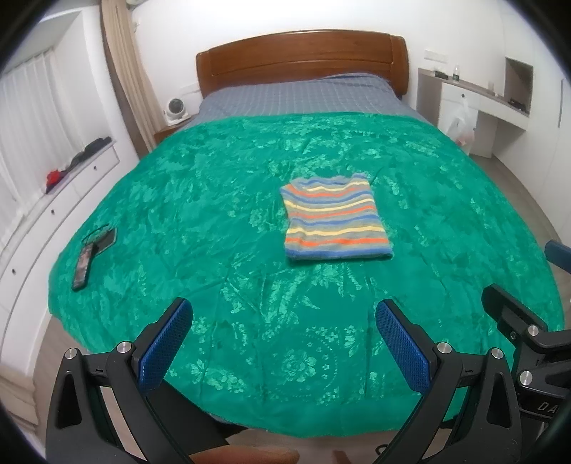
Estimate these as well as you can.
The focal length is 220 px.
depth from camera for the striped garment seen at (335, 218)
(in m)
0.407 m

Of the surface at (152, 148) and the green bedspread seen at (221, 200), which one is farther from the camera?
the surface at (152, 148)

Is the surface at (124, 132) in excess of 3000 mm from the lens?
no

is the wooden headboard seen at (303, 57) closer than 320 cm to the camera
yes

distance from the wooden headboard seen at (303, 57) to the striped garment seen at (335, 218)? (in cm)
163.0 cm

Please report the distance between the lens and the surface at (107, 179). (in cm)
150.1 cm

